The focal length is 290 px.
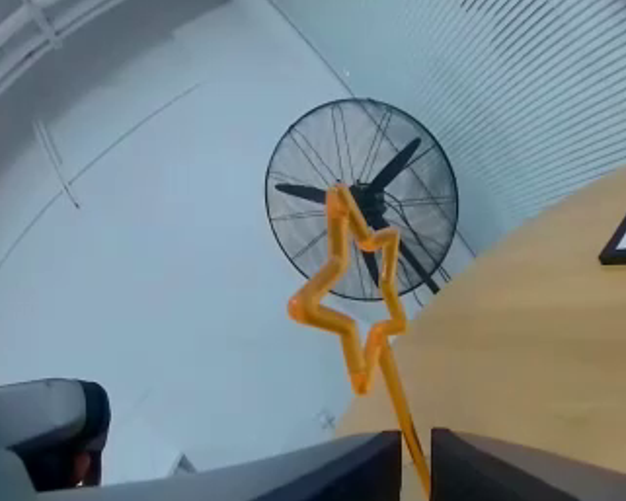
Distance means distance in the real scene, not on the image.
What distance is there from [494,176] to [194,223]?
4.372ft

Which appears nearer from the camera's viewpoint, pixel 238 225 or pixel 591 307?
pixel 591 307

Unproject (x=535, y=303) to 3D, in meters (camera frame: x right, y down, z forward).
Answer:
(0.292, 0.068, 0.312)

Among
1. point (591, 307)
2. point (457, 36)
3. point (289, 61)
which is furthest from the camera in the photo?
point (289, 61)

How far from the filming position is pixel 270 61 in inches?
62.29

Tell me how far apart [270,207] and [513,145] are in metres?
0.944

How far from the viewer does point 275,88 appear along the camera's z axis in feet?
5.119

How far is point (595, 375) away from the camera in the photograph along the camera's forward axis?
15.9 cm

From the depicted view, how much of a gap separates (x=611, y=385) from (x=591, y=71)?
28.63 inches

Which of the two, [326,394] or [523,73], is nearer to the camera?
[523,73]

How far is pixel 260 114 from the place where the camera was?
154.3 cm

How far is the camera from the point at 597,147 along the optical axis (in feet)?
1.669

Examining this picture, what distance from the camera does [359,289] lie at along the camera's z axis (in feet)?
3.891

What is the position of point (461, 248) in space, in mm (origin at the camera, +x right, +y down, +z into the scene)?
(708, -21, 1302)

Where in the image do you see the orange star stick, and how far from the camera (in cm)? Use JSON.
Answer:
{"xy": [352, 289], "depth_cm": 120.3}

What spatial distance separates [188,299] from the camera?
1.422m

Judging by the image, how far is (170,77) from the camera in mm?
1568

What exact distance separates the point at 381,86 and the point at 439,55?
365 millimetres
